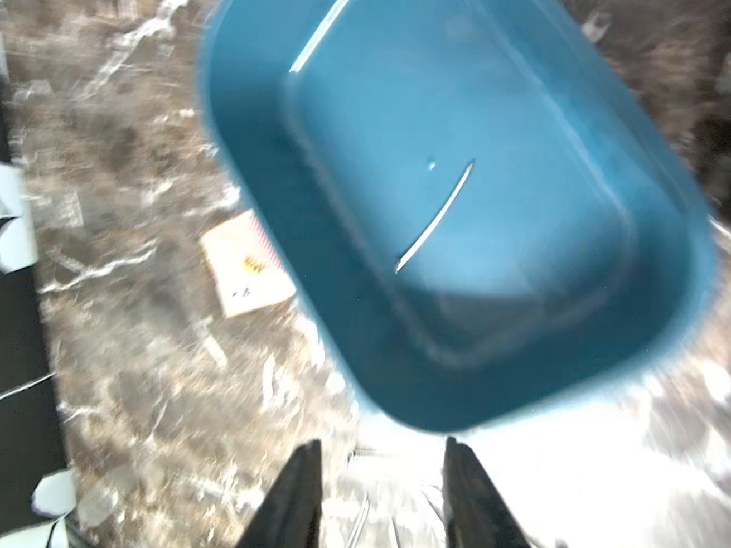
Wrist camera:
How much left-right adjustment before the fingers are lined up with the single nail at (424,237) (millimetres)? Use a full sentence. The left/right gap between the gripper fingers and the single nail at (424,237) measures 27 millimetres to the right.
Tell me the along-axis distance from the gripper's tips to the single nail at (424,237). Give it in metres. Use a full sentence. The gripper's remaining advance to be level with the single nail at (424,237) is 0.15 metres.
